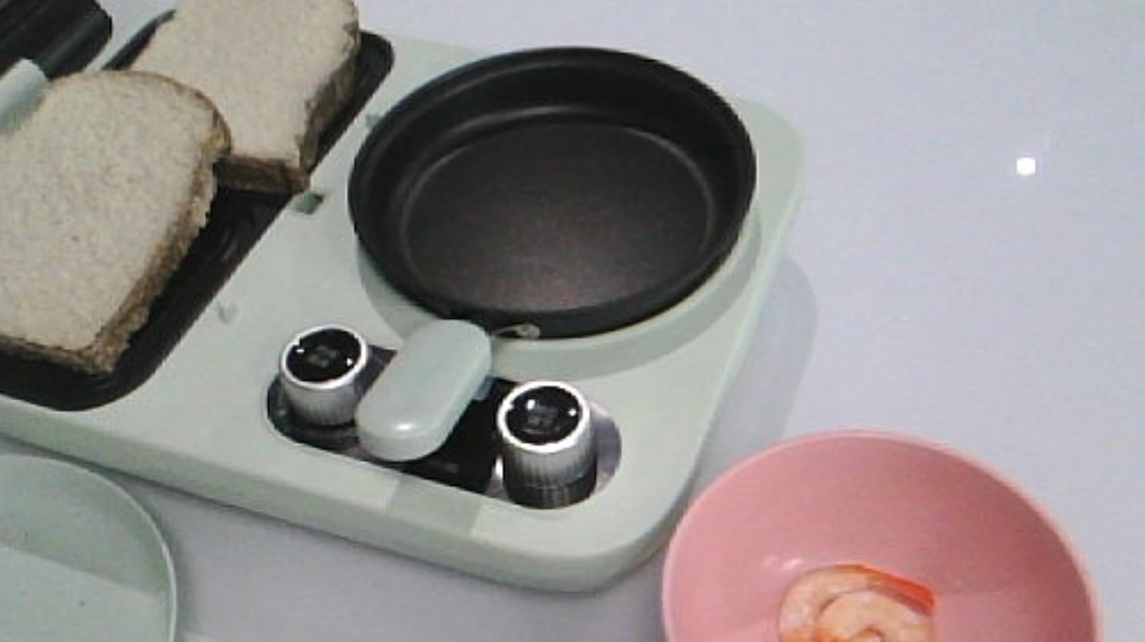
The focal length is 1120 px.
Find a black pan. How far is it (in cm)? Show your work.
Position in the image: (547, 190)
Edge pixels: (350, 193), (750, 193)
Size in pixels = 750 - 350 = 400 px
Real size ≈ 16.0 cm
Depth = focal length × real size / size in pixels = 1120 × 16.0 / 400 = 44.8 cm
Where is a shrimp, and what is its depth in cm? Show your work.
Position in the image: (853, 620)
Edge pixels: (780, 632), (931, 632)
Size in pixels = 931 - 780 = 151 px
Real size ≈ 5.1 cm
Depth = focal length × real size / size in pixels = 1120 × 5.1 / 151 = 37.8 cm
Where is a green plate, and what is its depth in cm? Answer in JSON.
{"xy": [19, 574], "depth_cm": 43.7}
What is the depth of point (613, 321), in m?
0.415
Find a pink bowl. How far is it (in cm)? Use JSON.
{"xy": [903, 506], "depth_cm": 39.2}
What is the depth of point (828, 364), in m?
0.488
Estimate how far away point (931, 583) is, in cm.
39.7
